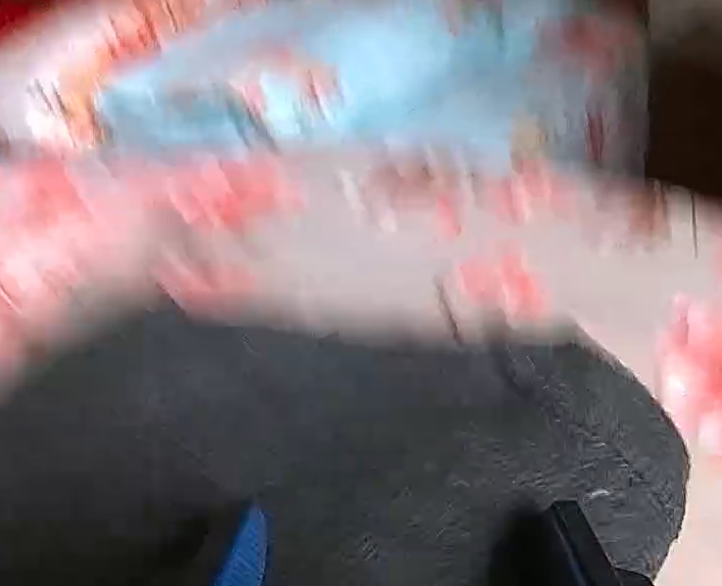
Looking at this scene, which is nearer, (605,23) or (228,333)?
(228,333)

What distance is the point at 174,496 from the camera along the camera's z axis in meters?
0.135

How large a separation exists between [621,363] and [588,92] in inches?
37.40

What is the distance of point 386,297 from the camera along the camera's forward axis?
0.646 feet

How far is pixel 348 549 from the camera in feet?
0.382

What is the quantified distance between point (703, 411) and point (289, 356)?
10.9 centimetres

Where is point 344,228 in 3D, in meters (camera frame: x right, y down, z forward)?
(-0.006, -0.024, 0.234)

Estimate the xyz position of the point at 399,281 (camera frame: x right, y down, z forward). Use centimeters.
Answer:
(1.2, -0.4, 20.2)

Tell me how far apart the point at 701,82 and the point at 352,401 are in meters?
1.312

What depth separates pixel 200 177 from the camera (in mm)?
297

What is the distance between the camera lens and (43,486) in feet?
0.472

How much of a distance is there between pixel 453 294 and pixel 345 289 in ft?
0.116

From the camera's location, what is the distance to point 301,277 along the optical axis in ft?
0.703

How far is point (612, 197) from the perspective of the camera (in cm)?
22.1

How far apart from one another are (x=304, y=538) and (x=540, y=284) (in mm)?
108

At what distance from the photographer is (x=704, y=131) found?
46.75 inches

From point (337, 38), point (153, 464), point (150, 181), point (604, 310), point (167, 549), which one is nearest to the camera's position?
point (167, 549)

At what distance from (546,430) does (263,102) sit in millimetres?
692

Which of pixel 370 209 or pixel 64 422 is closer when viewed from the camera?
pixel 64 422

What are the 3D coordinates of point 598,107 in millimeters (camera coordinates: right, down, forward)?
(409, -332, 1016)

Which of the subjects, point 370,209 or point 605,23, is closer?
point 370,209

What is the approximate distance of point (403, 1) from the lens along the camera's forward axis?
2.963 feet

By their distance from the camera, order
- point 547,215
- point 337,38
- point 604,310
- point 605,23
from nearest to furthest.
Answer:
point 604,310 → point 547,215 → point 337,38 → point 605,23
